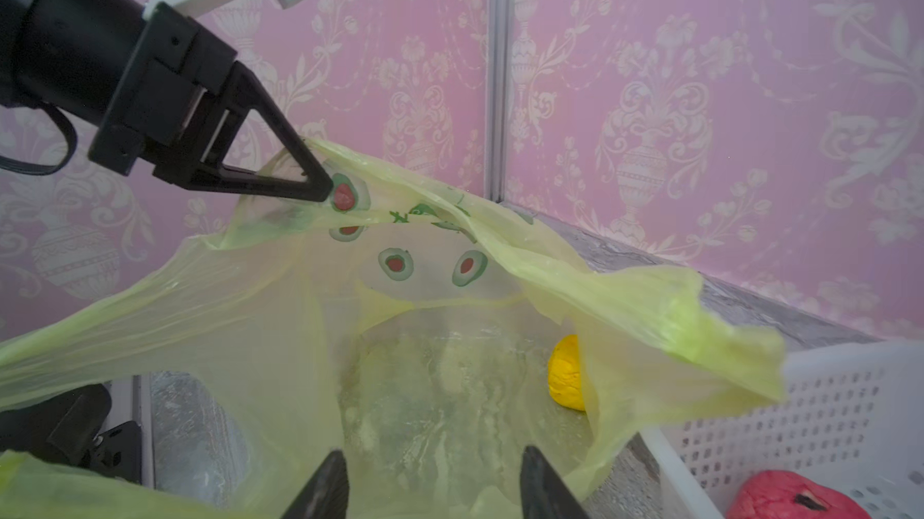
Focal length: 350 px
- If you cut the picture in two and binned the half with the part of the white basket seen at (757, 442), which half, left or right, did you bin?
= right
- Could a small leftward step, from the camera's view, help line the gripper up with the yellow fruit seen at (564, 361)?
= no
